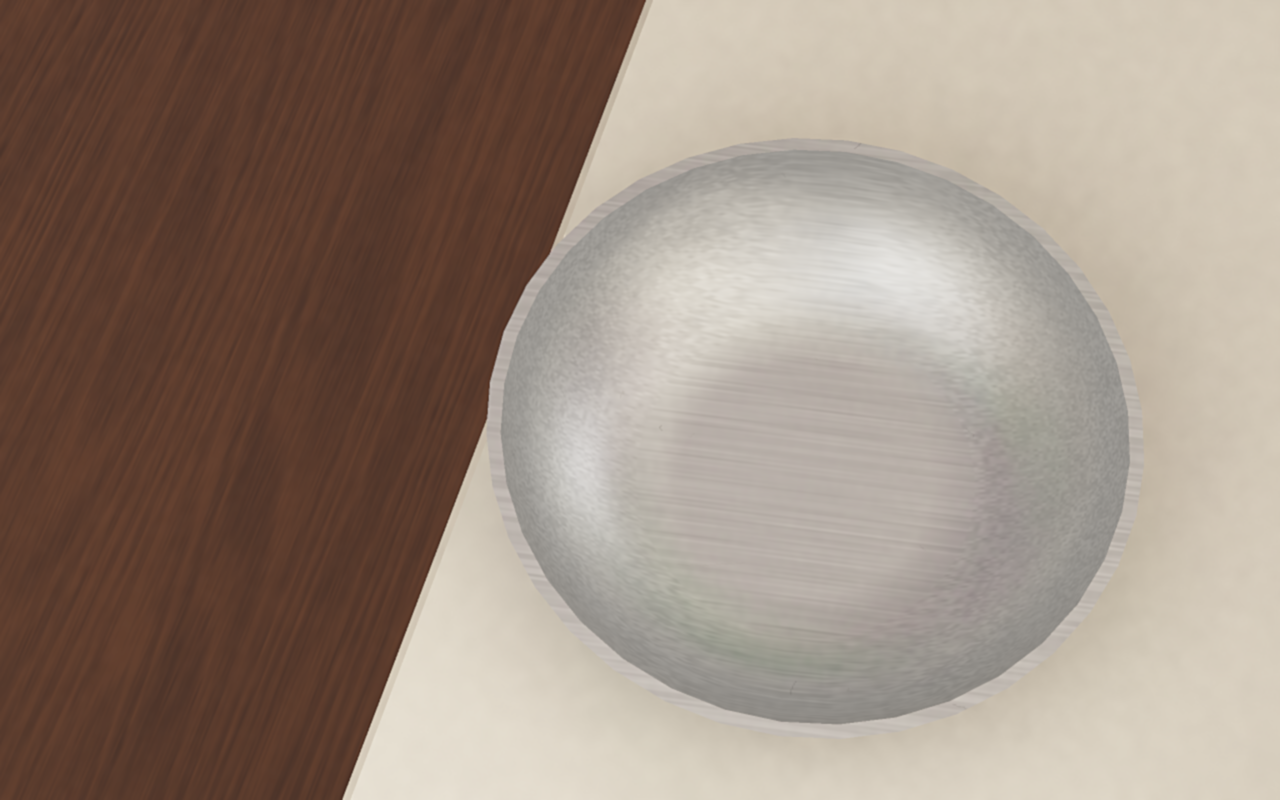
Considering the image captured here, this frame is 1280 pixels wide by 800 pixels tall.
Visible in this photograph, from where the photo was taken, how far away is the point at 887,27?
2.042ft

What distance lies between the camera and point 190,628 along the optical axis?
4.146 ft

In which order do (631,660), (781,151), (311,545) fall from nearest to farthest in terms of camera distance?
(631,660) → (781,151) → (311,545)

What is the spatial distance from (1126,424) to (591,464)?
0.116 metres

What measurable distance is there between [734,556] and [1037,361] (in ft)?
0.264

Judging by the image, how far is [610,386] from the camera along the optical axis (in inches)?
22.46

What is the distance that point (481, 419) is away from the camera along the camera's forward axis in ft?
4.307

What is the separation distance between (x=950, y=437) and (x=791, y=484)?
3.8 cm

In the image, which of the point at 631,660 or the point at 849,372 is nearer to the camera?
the point at 631,660

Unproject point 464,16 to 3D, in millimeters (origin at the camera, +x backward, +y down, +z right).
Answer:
(-1415, -213, -97)

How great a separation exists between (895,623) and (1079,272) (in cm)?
8.6

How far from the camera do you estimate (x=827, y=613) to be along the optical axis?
21.82 inches

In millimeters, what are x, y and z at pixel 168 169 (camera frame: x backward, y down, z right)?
(-1373, -124, -254)

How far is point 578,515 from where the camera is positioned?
1.818ft

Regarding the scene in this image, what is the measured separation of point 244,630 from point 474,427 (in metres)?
0.157

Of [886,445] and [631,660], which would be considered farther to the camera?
[886,445]

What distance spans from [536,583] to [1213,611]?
0.152m

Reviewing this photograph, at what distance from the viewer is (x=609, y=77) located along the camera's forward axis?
4.592 feet

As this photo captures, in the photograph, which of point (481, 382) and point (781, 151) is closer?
point (781, 151)

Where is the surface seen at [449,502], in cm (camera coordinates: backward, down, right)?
(-129.3, 5.2, -9.7)

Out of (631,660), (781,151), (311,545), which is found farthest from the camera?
(311,545)

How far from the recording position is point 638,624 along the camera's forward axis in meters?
0.543

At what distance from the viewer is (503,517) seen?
1.740 feet
